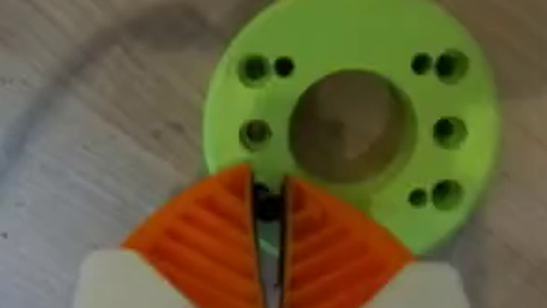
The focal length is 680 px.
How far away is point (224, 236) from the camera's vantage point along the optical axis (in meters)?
0.185

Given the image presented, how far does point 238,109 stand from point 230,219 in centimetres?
3.9

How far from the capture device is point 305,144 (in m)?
0.220

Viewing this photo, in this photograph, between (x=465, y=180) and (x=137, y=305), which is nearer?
(x=137, y=305)

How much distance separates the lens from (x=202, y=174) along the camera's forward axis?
0.733 ft

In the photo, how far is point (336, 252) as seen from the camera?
18.0cm

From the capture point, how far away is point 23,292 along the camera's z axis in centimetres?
22.9

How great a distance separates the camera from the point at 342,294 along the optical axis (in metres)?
0.170

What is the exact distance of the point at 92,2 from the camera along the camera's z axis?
0.214 meters

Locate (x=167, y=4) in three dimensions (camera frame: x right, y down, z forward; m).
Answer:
(-0.033, -0.047, 0.215)

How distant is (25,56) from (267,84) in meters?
0.078

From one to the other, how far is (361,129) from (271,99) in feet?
0.102

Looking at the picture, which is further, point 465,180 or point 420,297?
point 465,180

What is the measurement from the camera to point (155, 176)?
0.733 ft

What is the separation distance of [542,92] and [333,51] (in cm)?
7.0

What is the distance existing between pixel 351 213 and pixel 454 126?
0.165 feet

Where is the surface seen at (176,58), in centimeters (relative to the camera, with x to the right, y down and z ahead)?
(-3.1, -3.0, 21.7)

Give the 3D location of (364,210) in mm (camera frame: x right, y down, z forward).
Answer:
(29, 18, 217)

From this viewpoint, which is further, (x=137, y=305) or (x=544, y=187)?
(x=544, y=187)

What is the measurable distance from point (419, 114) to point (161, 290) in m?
0.096

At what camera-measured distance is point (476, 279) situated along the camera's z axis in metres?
0.231
